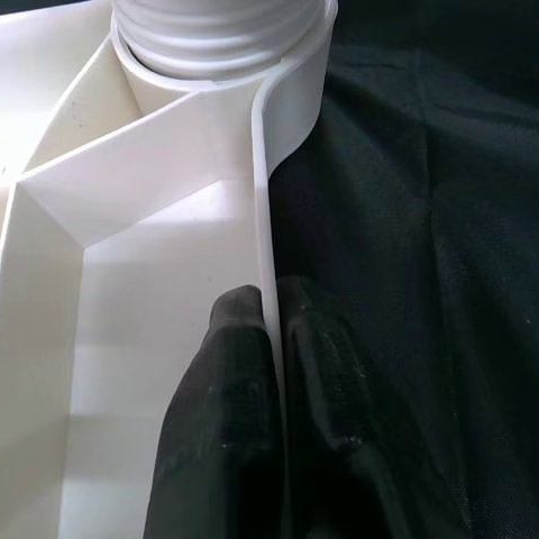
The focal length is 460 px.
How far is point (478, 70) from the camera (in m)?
0.129
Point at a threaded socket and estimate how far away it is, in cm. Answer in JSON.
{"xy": [216, 34], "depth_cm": 9.6}
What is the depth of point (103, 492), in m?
0.110
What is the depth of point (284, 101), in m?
0.107
